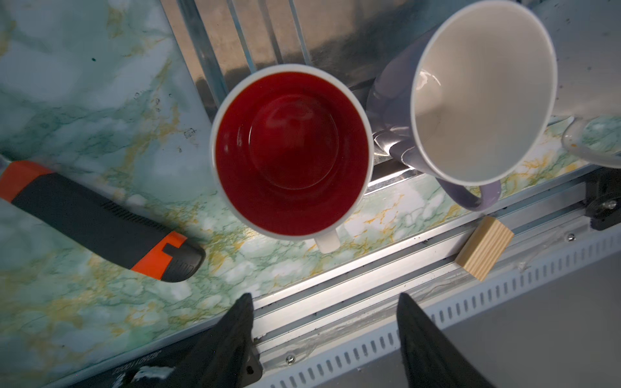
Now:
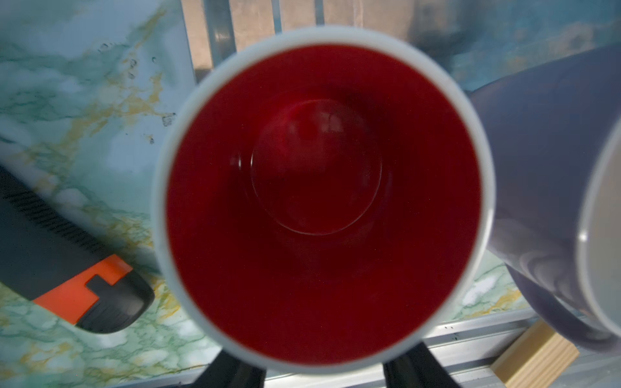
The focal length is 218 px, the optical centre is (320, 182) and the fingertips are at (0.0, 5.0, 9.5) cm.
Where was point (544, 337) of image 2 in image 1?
[486, 228]
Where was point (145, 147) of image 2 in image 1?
[176, 155]
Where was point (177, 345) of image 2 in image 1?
[226, 289]
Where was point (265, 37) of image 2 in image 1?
[240, 63]
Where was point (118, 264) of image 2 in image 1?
[178, 235]
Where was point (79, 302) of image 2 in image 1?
[160, 263]
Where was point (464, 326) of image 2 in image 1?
[429, 235]
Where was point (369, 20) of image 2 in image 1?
[307, 33]
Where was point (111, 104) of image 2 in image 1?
[149, 131]
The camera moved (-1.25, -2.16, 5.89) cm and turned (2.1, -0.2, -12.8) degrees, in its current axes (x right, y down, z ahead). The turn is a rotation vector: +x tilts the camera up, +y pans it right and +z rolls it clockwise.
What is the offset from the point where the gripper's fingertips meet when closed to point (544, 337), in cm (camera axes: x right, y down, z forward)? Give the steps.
Match in image 1: (486, 228)
Lens distortion: small
Corrected for the turn = (486, 228) rotated by (-2.1, 0.2, 12.8) degrees = (474, 273)
Parallax in x = 474 - 544 = -70 px
Pixels from centre = 474 - 320 = 154 px
Depth = (focal length * move right - pixels from centre * move ahead) / parallax = (218 * (-1.25) - 154 * 5.89) / (-70) = (-272.5 - 907.06) / (-70) = -1179.56 / (-70) = 16.9 cm
Right of the camera ≈ 17.4 cm
Down from the camera ≈ 11.4 cm
Offset = (right, down, depth) - fingertips = (17.4, 11.4, 16.9) - (0.0, 5.0, 9.5) = (17.4, 6.4, 7.4) cm
Between the fingers? no
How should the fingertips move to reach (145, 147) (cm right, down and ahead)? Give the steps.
Match in image 1: (176, 155)
Lens distortion: small
Corrected for the turn = (176, 155) rotated by (-2.1, 0.2, 12.8) degrees = (187, 132)
Parallax in x = 187 - 145 = 42 px
Pixels from centre = 187 - 320 = -133 px
Depth = (focal length * move right - pixels from centre * move ahead) / parallax = (218 * (-1.25) - (-133) * 5.89) / 42 = (-272.5 - (-783.37)) / 42 = 510.87 / 42 = 12.2 cm
Right of the camera ≈ -9.9 cm
Down from the camera ≈ -1.8 cm
Offset = (right, down, depth) - fingertips = (-9.9, -1.8, 12.2) - (0.0, 5.0, 9.5) = (-9.9, -6.8, 2.7) cm
Between the fingers? no
